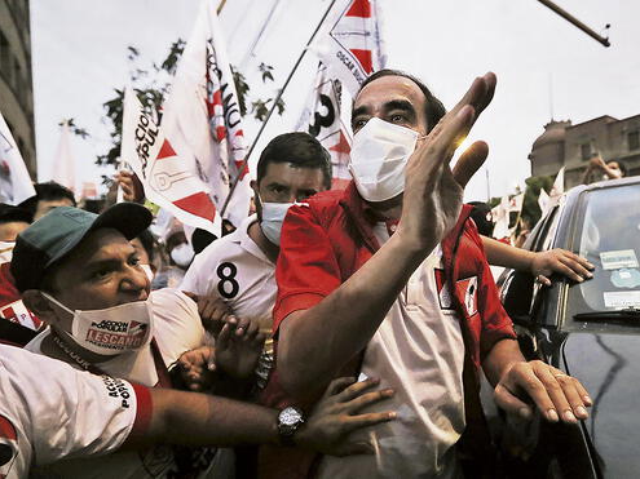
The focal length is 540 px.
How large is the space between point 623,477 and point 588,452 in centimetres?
9

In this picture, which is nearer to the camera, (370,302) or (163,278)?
(370,302)

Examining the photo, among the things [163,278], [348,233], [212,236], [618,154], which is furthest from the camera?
[618,154]

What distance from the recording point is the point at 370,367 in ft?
4.13

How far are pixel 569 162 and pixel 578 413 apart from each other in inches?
1874

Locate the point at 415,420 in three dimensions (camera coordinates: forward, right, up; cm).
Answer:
(124, 22, -42)

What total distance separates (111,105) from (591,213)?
346 inches

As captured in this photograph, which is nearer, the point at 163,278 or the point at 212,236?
the point at 212,236

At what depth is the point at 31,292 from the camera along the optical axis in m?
1.71

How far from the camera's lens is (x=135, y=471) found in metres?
1.47

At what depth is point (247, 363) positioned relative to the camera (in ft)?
5.46

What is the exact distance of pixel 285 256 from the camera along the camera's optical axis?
131 cm

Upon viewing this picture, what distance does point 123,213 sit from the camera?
72.2 inches

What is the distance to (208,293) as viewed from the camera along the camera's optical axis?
2337 mm

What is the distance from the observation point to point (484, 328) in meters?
1.55

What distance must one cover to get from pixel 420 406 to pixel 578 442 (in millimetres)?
340

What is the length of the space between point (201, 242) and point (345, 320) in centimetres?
304

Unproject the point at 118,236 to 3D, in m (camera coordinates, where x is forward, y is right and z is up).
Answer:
(1.82, -0.66, 0.01)

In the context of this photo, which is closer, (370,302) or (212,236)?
(370,302)

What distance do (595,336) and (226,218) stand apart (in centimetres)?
272

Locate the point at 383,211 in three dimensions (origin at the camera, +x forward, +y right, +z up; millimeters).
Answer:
(1359, 161, 72)

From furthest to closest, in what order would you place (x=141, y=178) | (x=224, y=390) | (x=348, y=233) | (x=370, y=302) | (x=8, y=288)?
(x=141, y=178) > (x=8, y=288) > (x=224, y=390) > (x=348, y=233) > (x=370, y=302)

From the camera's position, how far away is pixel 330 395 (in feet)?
4.27
